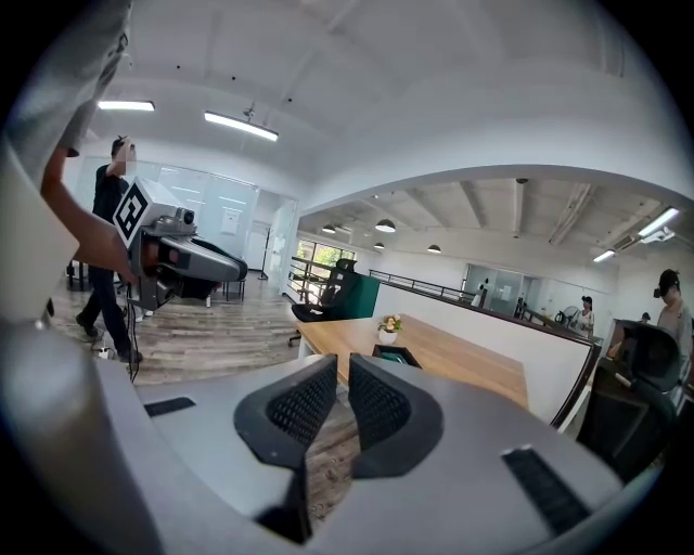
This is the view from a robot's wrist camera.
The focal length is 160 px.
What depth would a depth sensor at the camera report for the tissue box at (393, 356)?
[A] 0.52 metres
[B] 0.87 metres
[A] 0.52 metres
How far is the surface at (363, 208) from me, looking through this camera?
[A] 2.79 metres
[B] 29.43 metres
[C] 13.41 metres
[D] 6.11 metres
[D] 6.11 metres
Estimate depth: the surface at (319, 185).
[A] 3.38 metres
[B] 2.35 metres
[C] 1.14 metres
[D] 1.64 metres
[A] 3.38 metres
